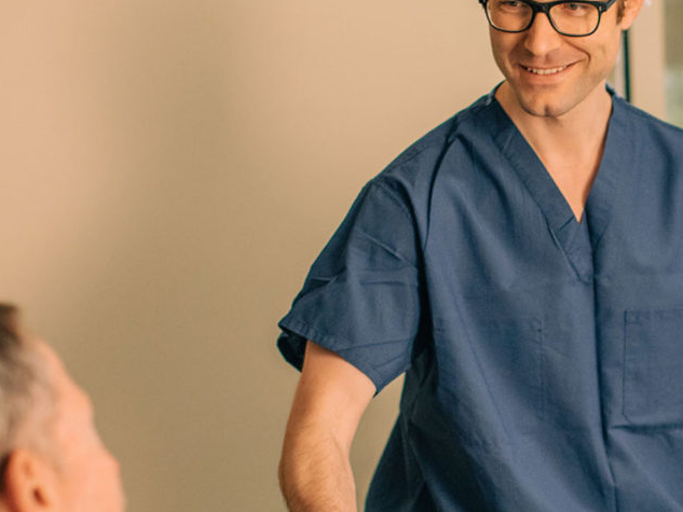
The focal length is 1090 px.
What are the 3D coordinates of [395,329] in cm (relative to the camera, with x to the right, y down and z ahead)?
(7, 9, 134)

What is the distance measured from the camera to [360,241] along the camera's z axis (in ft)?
4.44

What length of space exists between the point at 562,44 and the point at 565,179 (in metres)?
0.22

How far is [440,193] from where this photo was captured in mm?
1396

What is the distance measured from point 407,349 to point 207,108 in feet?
2.05

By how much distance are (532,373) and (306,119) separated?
2.17ft

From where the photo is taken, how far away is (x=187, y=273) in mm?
1779

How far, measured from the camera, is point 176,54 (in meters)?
1.76

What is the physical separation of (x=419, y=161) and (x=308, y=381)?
0.33 m

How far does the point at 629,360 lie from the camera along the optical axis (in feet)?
4.65

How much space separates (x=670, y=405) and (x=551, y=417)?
0.18 metres

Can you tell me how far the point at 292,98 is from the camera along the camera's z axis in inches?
71.8

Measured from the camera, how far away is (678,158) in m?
1.52

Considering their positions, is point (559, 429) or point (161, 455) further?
point (161, 455)

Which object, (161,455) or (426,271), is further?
(161,455)

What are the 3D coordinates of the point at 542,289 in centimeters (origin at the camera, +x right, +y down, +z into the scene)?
(26, 4, 139)

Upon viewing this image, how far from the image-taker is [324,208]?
1.86 metres

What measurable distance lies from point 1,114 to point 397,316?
72 cm

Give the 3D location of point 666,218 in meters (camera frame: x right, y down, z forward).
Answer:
(0.45, -0.05, 1.49)

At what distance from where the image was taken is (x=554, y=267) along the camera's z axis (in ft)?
4.60

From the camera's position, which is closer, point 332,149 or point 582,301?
point 582,301
